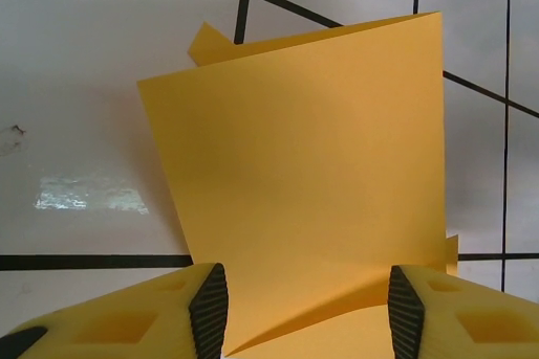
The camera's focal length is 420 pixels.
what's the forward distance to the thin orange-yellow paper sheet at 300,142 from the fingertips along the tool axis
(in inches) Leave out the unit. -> 1.7
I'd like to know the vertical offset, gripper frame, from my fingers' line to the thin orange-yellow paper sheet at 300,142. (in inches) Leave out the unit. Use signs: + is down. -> -0.5
